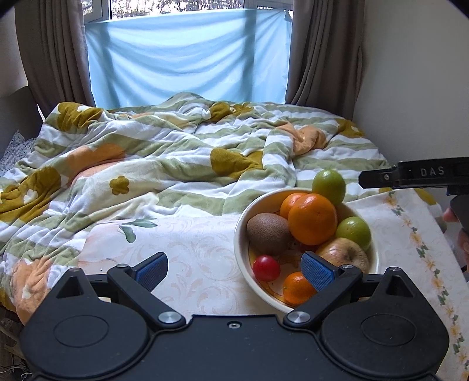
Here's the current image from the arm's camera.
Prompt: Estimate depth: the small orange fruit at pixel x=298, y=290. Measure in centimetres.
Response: The small orange fruit at pixel x=298, y=290 has a depth from the camera of 20.9 centimetres.

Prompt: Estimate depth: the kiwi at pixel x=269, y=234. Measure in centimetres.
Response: The kiwi at pixel x=269, y=234 has a depth from the camera of 25.3 centimetres.

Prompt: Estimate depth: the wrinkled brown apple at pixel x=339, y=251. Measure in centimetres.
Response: The wrinkled brown apple at pixel x=339, y=251 has a depth from the camera of 20.4 centimetres.

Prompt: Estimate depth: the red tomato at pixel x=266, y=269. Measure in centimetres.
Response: The red tomato at pixel x=266, y=269 has a depth from the camera of 23.4 centimetres.

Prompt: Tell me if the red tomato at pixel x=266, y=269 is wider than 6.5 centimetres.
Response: No.

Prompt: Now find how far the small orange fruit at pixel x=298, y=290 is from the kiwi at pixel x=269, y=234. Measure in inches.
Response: The small orange fruit at pixel x=298, y=290 lies at a distance from the kiwi at pixel x=269, y=234 of about 2.9 inches.

